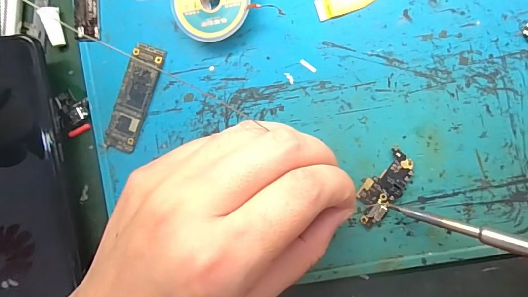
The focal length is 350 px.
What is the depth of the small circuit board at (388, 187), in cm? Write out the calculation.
Opposite edges: (411, 159), (360, 222)
Real span ~ 4.4 cm
Apparent span = sqrt((411 - 360)**2 + (222 - 159)**2) = 81 px
Distance from the camera = focal length * real span / apparent span = 350 * 4.4 / 81 = 19.0 cm
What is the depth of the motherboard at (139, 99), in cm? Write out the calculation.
Opposite edges: (151, 46), (117, 150)
Real span ~ 6.5 cm
Apparent span = sqrt((151 - 117)**2 + (150 - 46)**2) = 109 px
Distance from the camera = focal length * real span / apparent span = 350 * 6.5 / 109 = 20.9 cm
